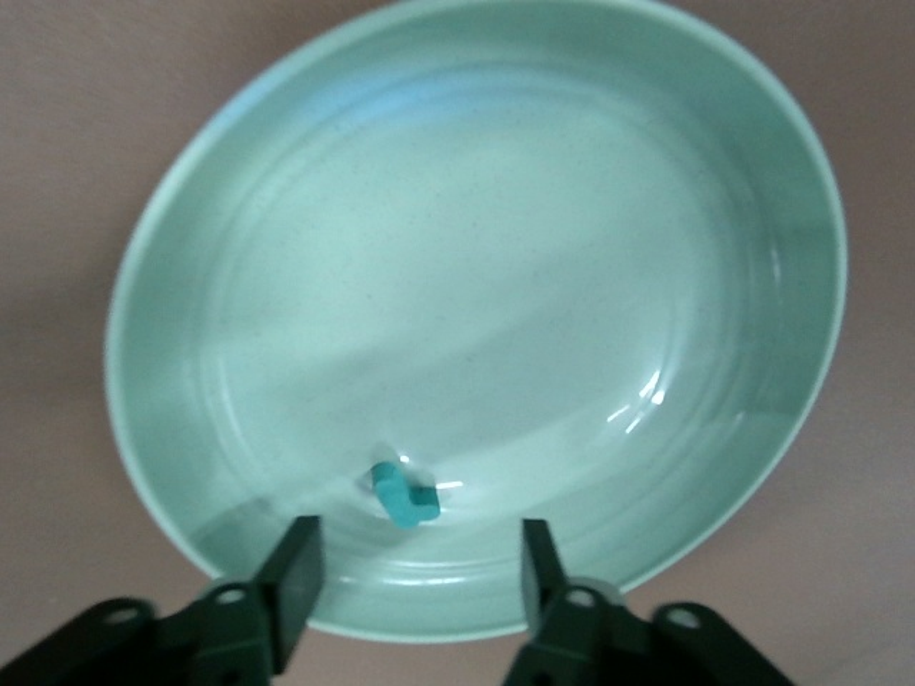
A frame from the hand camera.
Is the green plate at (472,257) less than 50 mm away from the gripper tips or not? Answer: No.
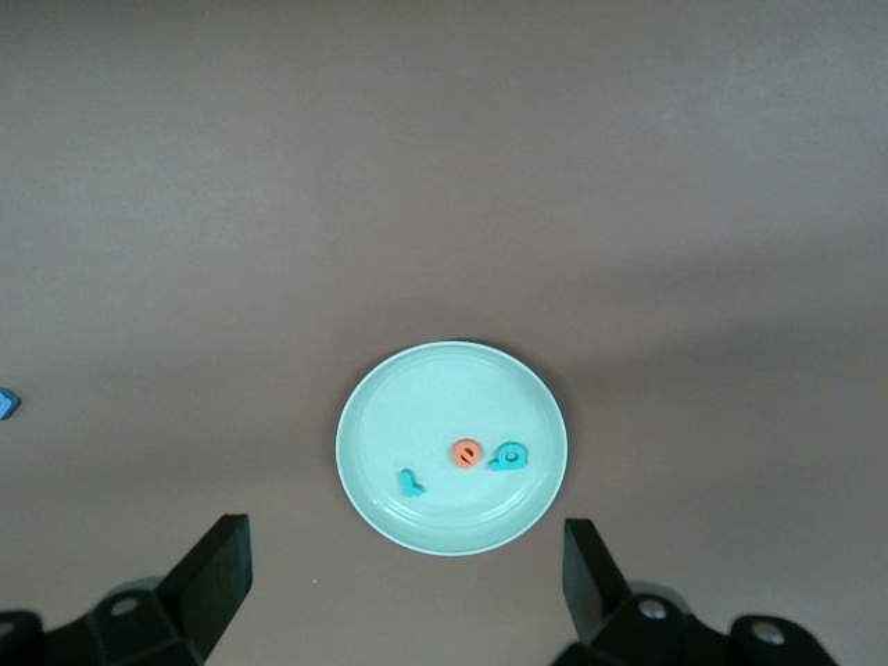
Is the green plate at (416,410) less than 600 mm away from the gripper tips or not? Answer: Yes.
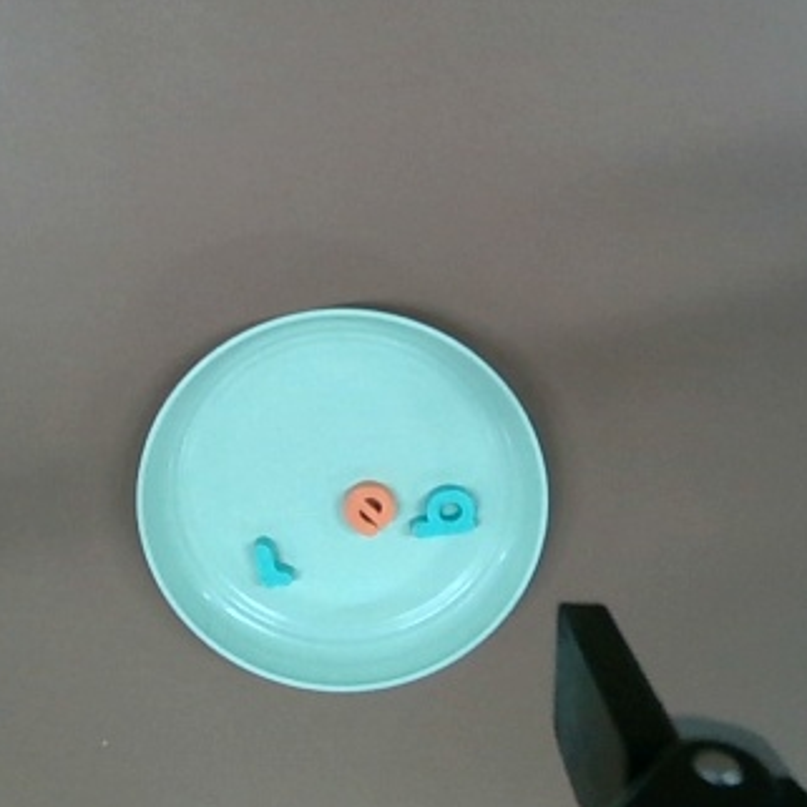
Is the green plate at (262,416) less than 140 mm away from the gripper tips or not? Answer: No.
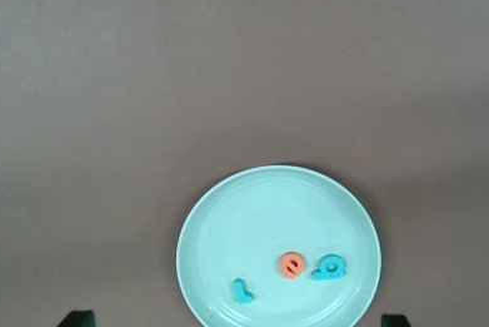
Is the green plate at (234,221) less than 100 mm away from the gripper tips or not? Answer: No.
